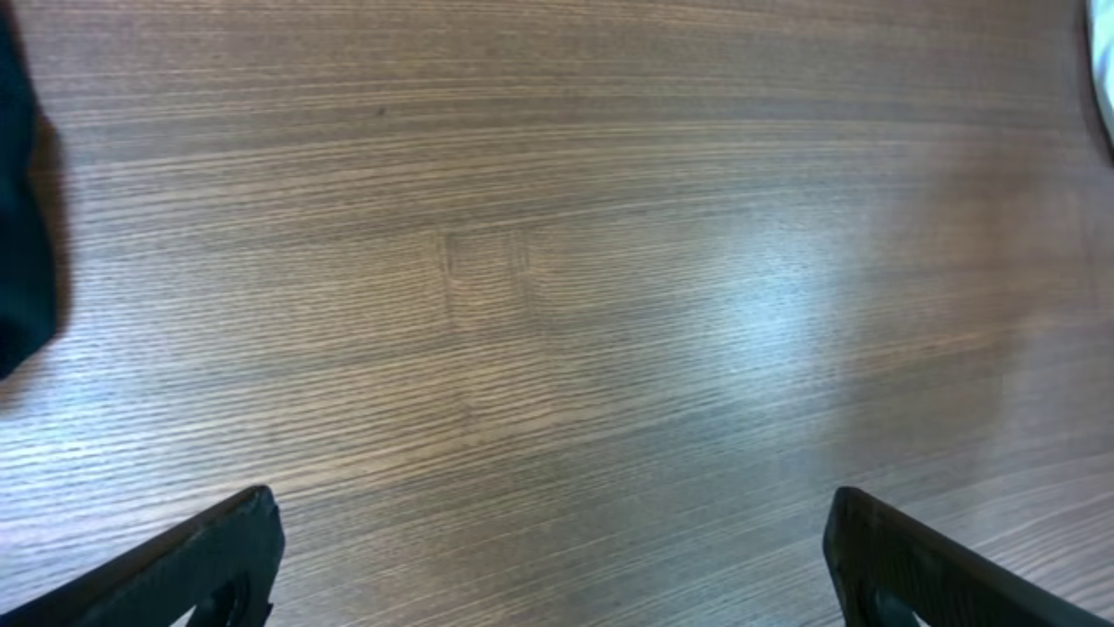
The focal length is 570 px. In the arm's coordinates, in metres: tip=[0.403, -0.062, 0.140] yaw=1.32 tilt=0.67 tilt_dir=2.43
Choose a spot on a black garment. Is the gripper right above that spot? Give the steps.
Black garment: at (28, 319)
Where the gripper would land: (433, 438)
Gap right in the image ≈ -0.138 m
Gap up in the image ≈ 0.042 m
Image right, in the arm's axes = (cos(yaw), sin(yaw)) = (cos(1.32), sin(1.32)) = (0.248, 0.969)
Image up, in the arm's axes = (-sin(yaw), cos(yaw)) = (-0.969, 0.248)
Move = gap right × image right + gap up × image up = -0.138 × (0.248, 0.969) + 0.042 × (-0.969, 0.248) = (-0.075, -0.123) m
Goal = tip + move = (0.403, -0.062) + (-0.075, -0.123) = (0.328, -0.185) m
Length of the move = √((-0.075)² + (-0.123)²) = 0.144 m
Lined up (within 0.02 m)? 0.144 ≥ 0.02, so no
